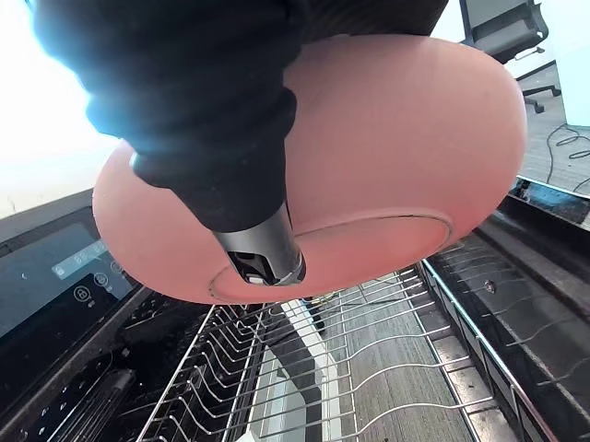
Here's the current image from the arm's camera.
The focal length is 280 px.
Depth reading at point (270, 215)? Give it in centimetres. Round it. Answer: Roughly 7 cm
How far does point (111, 193) lie from the point of view of this shot? Give it in centimetres. Round it. Answer: Roughly 8 cm
Length of the straight line joining point (152, 229) and point (359, 110)? Give it in centimetres. Round it. Answer: Roughly 7 cm
